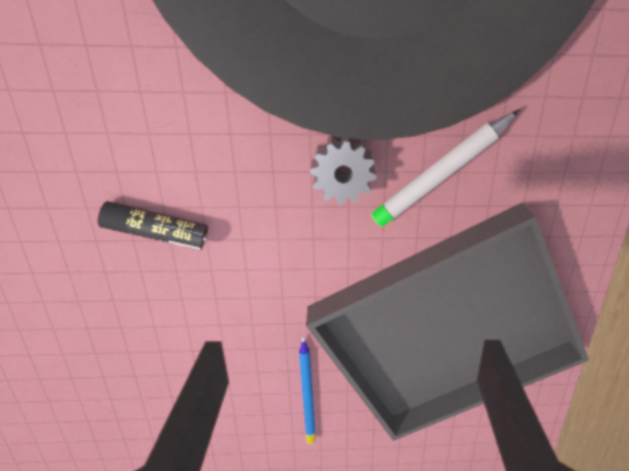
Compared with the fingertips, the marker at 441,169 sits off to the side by 5.7 cm to the right.
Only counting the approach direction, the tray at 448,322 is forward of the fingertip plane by 16.3 cm.
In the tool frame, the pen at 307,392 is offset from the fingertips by 4.1 cm to the left, 18.1 cm down and 14.9 cm forward.
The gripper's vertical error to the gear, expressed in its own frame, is 0.9 cm up.
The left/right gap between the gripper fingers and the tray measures 7.5 cm to the right.
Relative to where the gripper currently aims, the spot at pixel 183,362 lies 14.2 cm to the left and 15.1 cm down.
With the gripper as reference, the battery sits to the left.
